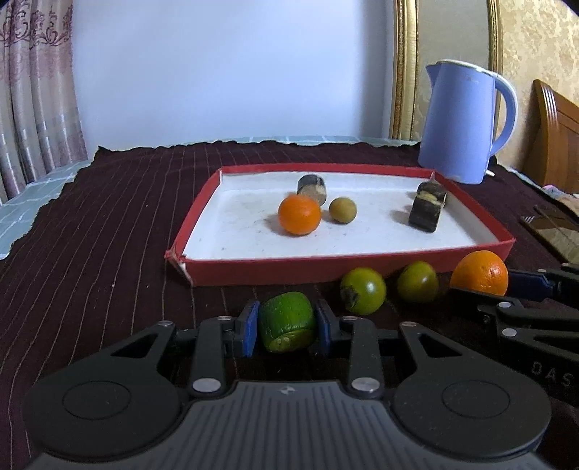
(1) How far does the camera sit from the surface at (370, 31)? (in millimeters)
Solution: 660 mm
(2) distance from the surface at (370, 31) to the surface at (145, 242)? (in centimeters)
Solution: 89.5 cm
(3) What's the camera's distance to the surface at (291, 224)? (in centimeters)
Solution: 25.9 cm
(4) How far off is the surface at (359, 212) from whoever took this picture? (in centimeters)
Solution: 31.2 cm
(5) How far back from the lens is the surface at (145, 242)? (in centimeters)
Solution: 26.3 cm
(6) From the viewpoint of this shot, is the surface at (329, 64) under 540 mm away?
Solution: nope
